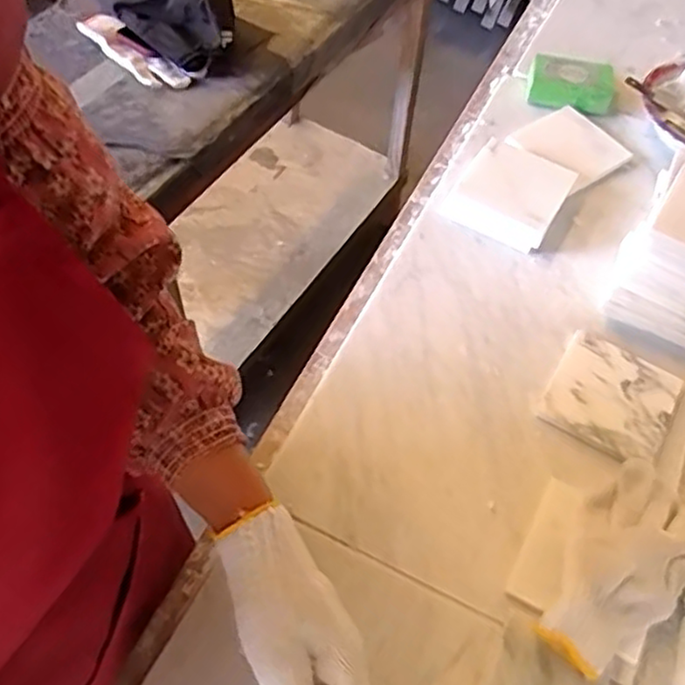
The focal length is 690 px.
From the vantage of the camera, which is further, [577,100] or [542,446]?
[577,100]

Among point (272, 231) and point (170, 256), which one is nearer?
point (170, 256)

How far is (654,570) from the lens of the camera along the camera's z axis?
0.491 m

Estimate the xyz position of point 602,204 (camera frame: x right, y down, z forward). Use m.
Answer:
(0.284, -0.151, 0.750)

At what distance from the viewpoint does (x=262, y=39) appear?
999 millimetres

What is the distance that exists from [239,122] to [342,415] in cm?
51.2

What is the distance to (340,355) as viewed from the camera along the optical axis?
64.1cm

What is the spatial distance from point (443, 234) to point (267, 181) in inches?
40.47

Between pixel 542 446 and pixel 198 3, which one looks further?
pixel 198 3

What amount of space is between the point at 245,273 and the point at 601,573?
1155 mm

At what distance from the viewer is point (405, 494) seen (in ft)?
1.828

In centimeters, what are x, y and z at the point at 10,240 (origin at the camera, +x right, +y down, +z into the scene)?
(-11.7, -3.6, 24.5)

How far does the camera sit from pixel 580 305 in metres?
0.654

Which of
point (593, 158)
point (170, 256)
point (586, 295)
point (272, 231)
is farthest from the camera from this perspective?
point (272, 231)

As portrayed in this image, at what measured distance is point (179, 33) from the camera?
92.4 cm

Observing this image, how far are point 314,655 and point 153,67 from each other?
80.9 centimetres

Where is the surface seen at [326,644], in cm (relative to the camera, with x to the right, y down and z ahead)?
(-0.9, 16.3, 37.4)

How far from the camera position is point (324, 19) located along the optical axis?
1.045 meters

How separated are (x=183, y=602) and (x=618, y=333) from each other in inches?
17.63

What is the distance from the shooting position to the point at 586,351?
62.8 cm

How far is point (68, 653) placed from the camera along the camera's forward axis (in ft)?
1.269

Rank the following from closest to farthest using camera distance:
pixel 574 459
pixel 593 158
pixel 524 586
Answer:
pixel 524 586, pixel 574 459, pixel 593 158
